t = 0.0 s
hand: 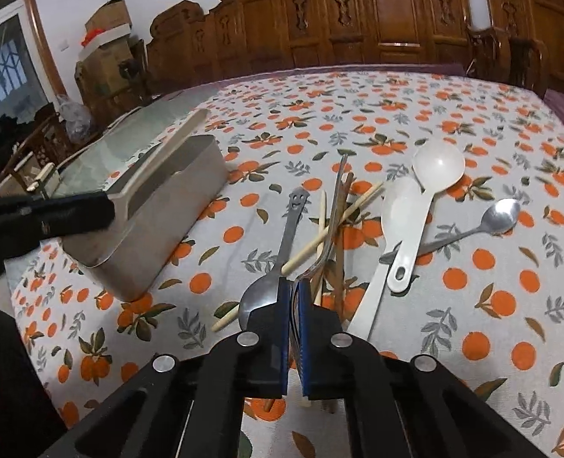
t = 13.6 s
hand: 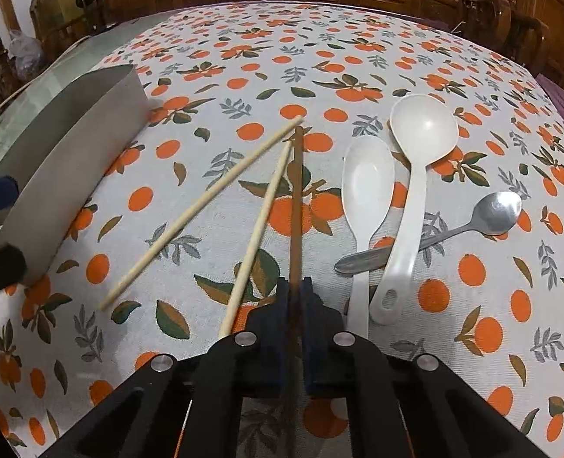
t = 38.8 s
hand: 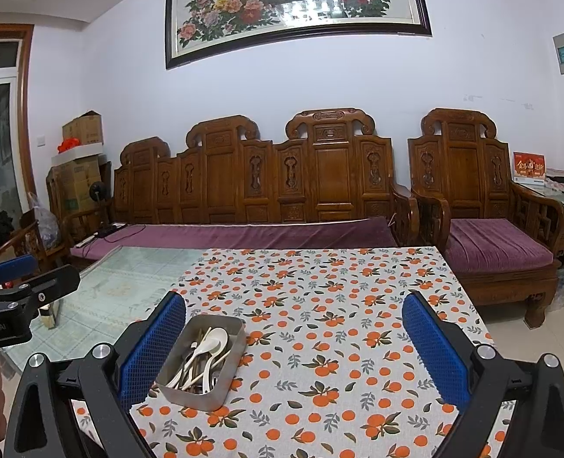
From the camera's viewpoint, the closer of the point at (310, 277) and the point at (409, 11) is the point at (310, 277).
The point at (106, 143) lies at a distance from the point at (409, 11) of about 255.5 centimetres.
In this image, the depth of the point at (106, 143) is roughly 193.7 centimetres.
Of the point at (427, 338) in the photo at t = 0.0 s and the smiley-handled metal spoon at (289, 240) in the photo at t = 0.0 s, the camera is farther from the smiley-handled metal spoon at (289, 240) in the photo at t = 0.0 s.
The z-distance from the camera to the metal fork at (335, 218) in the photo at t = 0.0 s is 23.0 centimetres.
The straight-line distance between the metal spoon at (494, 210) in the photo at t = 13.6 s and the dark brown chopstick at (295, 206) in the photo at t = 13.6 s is 12.7 centimetres.
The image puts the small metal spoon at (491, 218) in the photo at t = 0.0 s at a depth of 17.4 centimetres.
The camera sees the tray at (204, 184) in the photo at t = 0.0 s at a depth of 28.3 centimetres.
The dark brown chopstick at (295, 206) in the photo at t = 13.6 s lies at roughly 15.6 centimetres from the camera.
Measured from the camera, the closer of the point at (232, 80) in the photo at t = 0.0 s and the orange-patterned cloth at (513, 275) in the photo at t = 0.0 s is the orange-patterned cloth at (513, 275) in the photo at t = 0.0 s.
